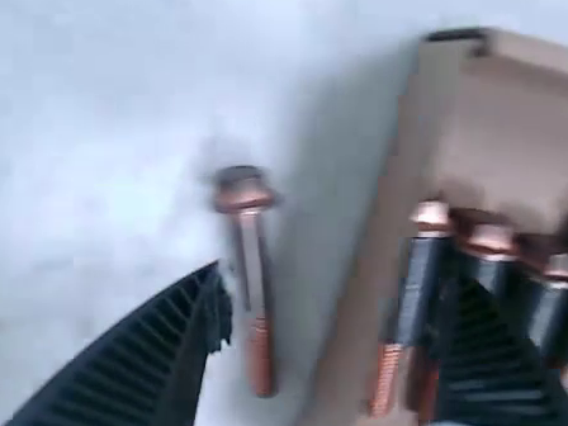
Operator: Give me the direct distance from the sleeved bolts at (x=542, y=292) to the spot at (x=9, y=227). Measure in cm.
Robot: about 15.7 centimetres
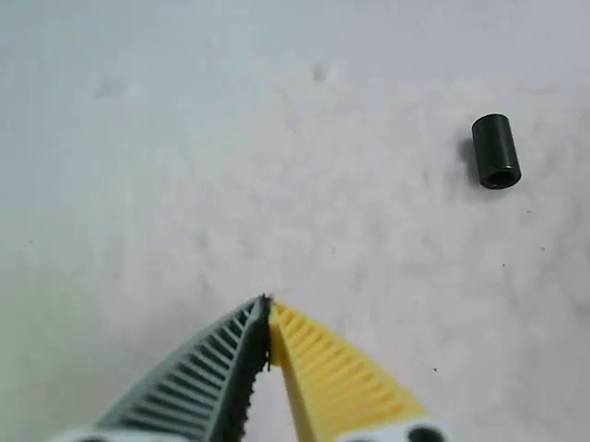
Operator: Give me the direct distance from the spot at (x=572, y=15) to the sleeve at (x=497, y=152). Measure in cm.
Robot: about 14.3 centimetres
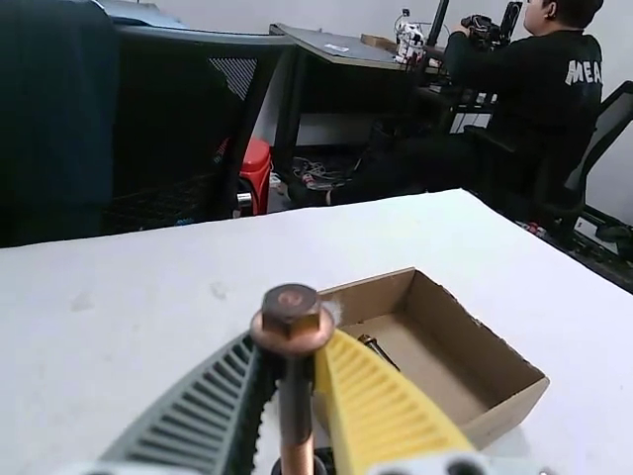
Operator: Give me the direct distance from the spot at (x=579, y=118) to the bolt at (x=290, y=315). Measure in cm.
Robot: about 158.5 centimetres
